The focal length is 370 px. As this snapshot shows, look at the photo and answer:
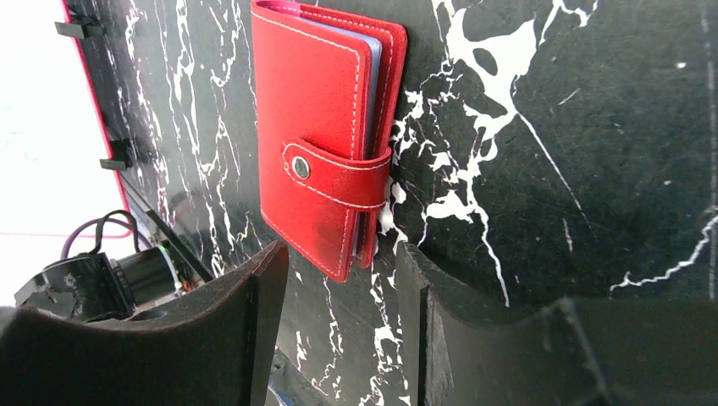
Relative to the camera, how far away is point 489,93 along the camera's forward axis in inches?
4.23

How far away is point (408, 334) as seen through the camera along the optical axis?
0.371 feet

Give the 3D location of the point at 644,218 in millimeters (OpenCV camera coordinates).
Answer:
(70, 3, 89)

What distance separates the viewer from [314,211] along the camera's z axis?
15.9cm

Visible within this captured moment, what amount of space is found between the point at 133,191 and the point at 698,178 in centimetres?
61.1

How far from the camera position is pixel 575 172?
0.097 m

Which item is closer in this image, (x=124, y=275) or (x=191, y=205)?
(x=191, y=205)

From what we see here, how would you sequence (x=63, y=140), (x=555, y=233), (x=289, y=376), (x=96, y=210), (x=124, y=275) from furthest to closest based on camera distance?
(x=96, y=210) > (x=63, y=140) > (x=124, y=275) > (x=289, y=376) > (x=555, y=233)

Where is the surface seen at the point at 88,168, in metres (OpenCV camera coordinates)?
(-0.344, -0.048, 0.461)

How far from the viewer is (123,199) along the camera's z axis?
1.598 ft

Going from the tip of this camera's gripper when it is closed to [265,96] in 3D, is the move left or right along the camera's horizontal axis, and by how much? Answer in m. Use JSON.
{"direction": "left", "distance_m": 0.032}

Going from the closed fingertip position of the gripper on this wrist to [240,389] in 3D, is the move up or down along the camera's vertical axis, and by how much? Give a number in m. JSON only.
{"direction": "down", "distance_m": 0.025}

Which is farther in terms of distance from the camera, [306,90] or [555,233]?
[306,90]

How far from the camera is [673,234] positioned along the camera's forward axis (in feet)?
0.280

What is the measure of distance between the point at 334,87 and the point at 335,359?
0.575ft

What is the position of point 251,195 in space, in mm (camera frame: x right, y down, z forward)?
(-73, -7, 246)

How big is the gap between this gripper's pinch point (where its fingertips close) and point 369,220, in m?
0.017

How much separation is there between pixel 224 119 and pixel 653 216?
22.9 cm

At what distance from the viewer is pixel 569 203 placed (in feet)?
0.330

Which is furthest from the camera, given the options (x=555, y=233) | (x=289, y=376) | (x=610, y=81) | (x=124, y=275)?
(x=124, y=275)

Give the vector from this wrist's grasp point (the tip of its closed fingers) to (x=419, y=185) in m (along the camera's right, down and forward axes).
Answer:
(0.030, -0.026, -0.012)

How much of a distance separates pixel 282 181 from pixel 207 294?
8.6 cm

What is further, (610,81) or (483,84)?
(483,84)

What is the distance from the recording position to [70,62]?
0.394 metres

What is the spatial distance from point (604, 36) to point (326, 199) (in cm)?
10.2

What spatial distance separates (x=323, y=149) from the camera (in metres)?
0.139

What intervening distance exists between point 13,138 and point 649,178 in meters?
0.598
